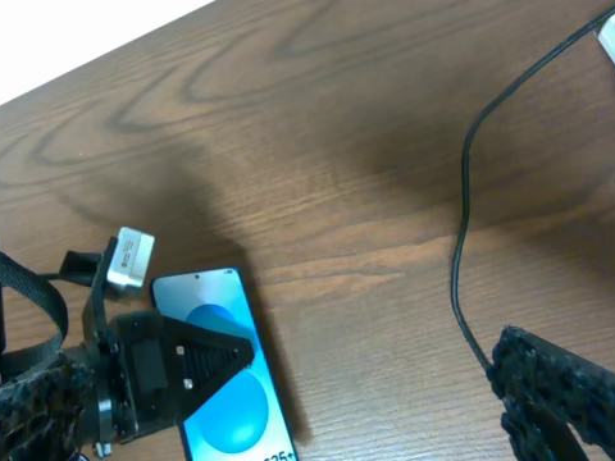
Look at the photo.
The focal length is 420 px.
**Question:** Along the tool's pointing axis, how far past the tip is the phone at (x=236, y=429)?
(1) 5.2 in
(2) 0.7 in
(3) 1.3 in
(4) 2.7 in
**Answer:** (1)

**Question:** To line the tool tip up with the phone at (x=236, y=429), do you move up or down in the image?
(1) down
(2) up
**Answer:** (1)

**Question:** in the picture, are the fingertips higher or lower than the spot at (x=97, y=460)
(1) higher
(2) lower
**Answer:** (1)

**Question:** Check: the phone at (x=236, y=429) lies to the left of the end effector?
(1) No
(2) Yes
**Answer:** (2)

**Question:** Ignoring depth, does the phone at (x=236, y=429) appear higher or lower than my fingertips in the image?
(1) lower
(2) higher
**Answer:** (1)

